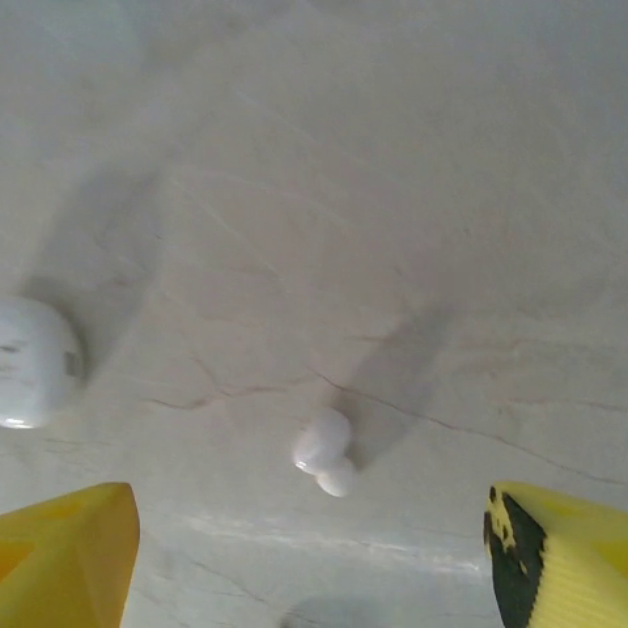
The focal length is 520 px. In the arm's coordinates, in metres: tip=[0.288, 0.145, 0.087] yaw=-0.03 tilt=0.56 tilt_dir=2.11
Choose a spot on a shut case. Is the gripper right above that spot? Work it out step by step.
Shut case: pixel (17, 361)
Where the gripper would land: (382, 427)
Gap right in the picture: about -0.127 m
Gap up in the picture: about 0.020 m
Picture right, in the arm's axes = (cos(yaw), sin(yaw)) = (cos(-0.03), sin(-0.03)) = (1.000, -0.030)
Picture up, in the arm's axes = (-sin(yaw), cos(yaw)) = (0.030, 1.000)
Move = gap right * picture right + gap up * picture up = -0.127 * (1.000, -0.030) + 0.020 * (0.030, 1.000) = (-0.126, 0.024) m
Target = tip + move = (0.288, 0.145) + (-0.126, 0.024) = (0.162, 0.169) m
Distance to move = sqrt((-0.126)^2 + 0.024^2) = 0.128 m
Lined up (within 0.02 m)? 0.128 >= 0.02, so no
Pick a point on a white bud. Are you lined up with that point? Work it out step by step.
White bud: pixel (325, 455)
Where the gripper would land: (382, 427)
Gap right in the picture: about -0.018 m
Gap up in the picture: about -0.010 m
Picture right, in the arm's axes = (cos(yaw), sin(yaw)) = (cos(-0.03), sin(-0.03)) = (1.000, -0.030)
Picture up, in the arm's axes = (-sin(yaw), cos(yaw)) = (0.030, 1.000)
Move = gap right * picture right + gap up * picture up = -0.018 * (1.000, -0.030) + (-0.010) * (0.030, 1.000) = (-0.018, -0.009) m
Target = tip + move = (0.288, 0.145) + (-0.018, -0.009) = (0.270, 0.136) m
Distance to move = sqrt((-0.018)^2 + (-0.009)^2) = 0.02012 m
Lined up (within 0.02 m)? 0.02012 >= 0.02, so no
